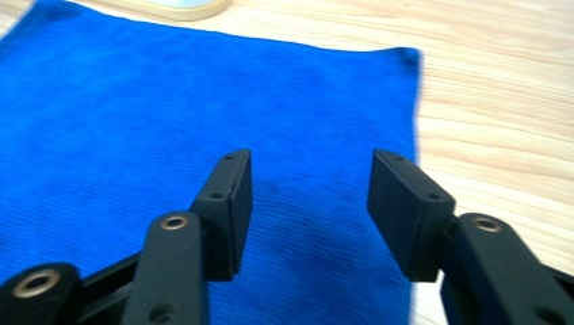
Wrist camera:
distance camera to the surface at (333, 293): 129 mm.
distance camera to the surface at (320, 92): 192 mm.
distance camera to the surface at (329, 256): 138 mm.
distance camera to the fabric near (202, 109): 187 mm.
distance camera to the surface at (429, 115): 185 mm.
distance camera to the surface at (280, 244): 142 mm.
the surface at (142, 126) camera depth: 179 mm.
